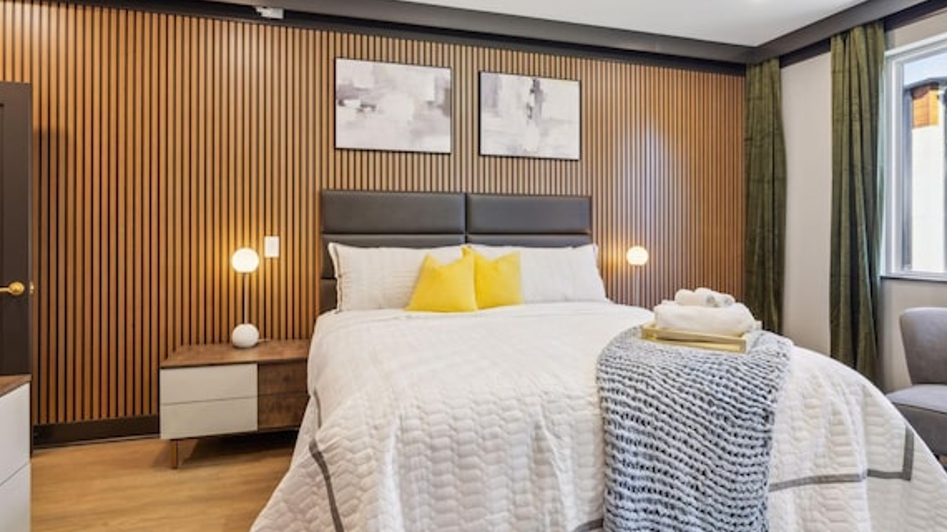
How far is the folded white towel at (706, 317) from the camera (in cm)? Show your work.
Opposite edges: (654, 319), (756, 320)
Actual size ≈ 38.4 cm
Size in pixels = sqrt((756 - 654)^2 + (320 - 319)^2) = 102 px
Focal length ≈ 500 px
Depth = focal length * actual size / size in pixels = 500 * 38.4 / 102 = 188.2 cm
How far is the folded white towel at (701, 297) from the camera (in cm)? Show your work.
Opposite edges: (674, 295), (736, 300)
Actual size ≈ 26.1 cm
Size in pixels = sqrt((736 - 674)^2 + (300 - 295)^2) = 62 px
Depth = focal length * actual size / size in pixels = 500 * 26.1 / 62 = 210.5 cm
